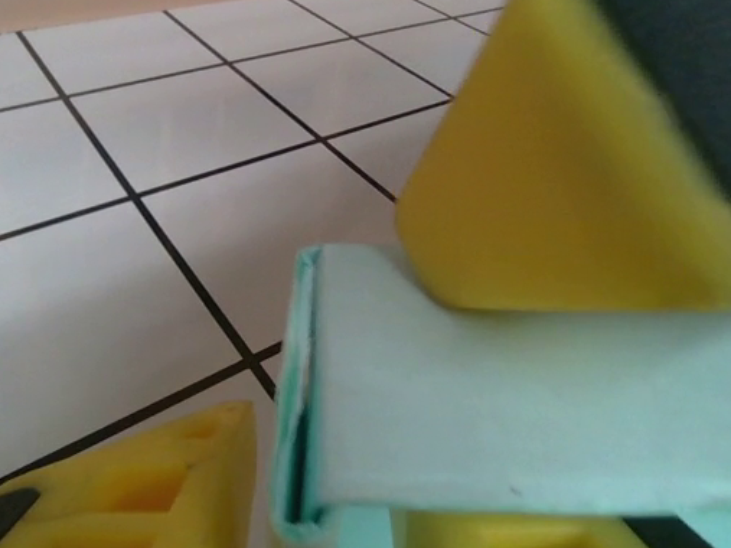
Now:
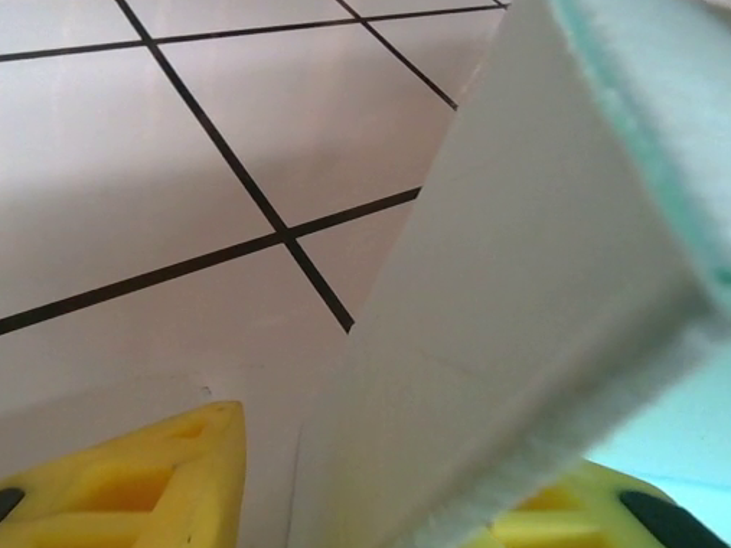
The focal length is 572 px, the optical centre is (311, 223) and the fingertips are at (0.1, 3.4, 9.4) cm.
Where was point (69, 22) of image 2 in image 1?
[72, 190]
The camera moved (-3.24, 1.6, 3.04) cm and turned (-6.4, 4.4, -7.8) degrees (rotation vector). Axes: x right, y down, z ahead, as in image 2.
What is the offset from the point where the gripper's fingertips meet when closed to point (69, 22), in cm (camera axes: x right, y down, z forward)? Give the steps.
Match in image 1: (72, 190)
Lens distortion: small
Without the rotation = (72, 190) rotated by (6.4, -4.4, 7.8) degrees = (26, 86)
Shift in y = 86 - 22 = 64 px
Pixels from centre = 86 - 223 = -137 px
Depth = (focal length * move down - pixels from centre * move ahead) / shift = (572 * 1.6 - (-137) * 3.04) / 64 = (915.2 - (-416.48)) / 64 = 1331.68 / 64 = 20.8 cm
Right of the camera = (x - centre x) * depth / focal length = (69 - 311) * 20.8 / 572 = -8.8 cm
Down from the camera = (y - centre y) * depth / focal length = (22 - 223) * 20.8 / 572 = -7.3 cm
From the fingertips = (right, down, depth) - fingertips = (-8.8, -7.3, 20.8) - (0.1, 3.4, 9.4) = (-8.9, -10.7, 11.4) cm
Between the fingers? no
